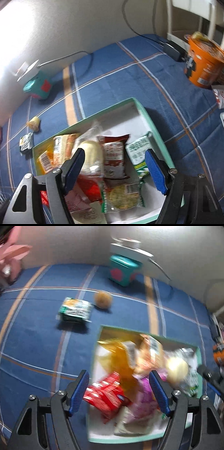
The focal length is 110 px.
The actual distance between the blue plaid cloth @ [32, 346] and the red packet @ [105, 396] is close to 193 millimeters.
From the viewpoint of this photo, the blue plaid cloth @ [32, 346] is 195 millimeters away.
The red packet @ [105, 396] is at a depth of 144 millimeters.
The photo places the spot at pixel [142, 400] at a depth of 132 millimeters.
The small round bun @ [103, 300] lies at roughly 241 millimeters from the camera.
